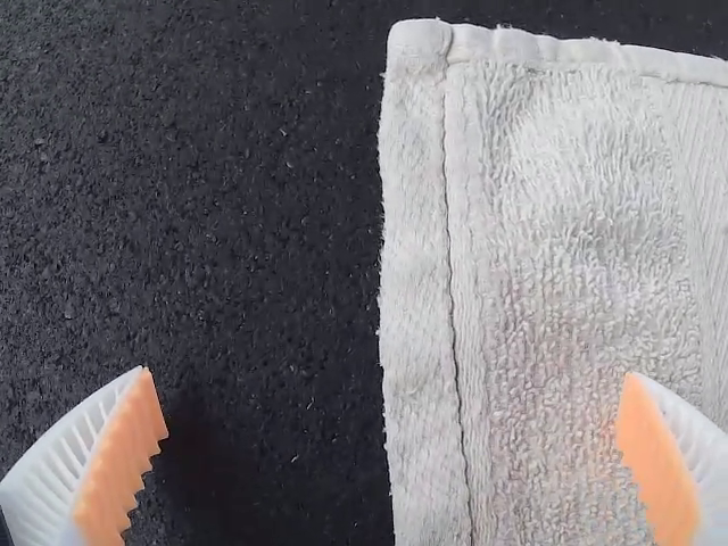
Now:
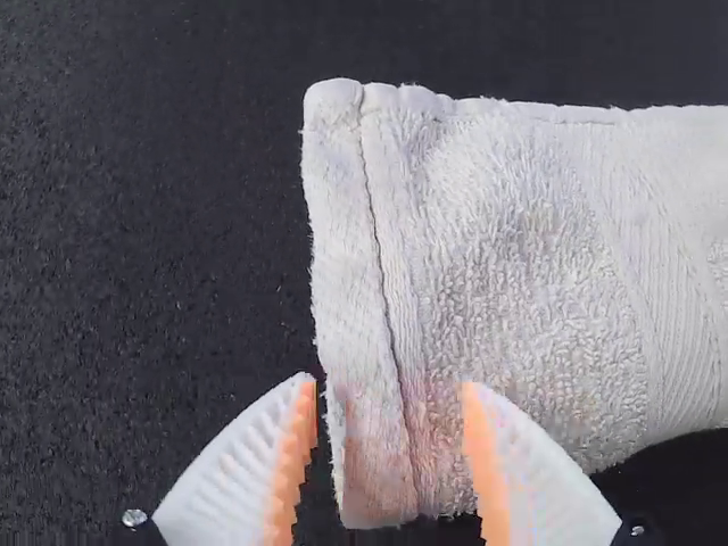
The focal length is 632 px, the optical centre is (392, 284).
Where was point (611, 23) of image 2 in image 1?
out of view
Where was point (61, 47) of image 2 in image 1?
out of view
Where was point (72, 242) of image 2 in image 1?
out of view
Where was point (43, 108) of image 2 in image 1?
out of view
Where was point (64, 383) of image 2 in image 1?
out of view
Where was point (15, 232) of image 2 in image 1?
out of view
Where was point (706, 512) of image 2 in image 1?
out of view
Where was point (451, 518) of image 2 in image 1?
out of view
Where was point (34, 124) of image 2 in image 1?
out of view
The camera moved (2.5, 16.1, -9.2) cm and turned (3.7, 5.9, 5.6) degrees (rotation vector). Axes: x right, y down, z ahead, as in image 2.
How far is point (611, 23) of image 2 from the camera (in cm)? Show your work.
Match in image 1: out of view, so can't triangulate
Estimated depth ≈ 20.2 cm
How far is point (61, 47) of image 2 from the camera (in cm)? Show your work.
Match in image 1: out of view, so can't triangulate
Estimated depth ≈ 18.1 cm
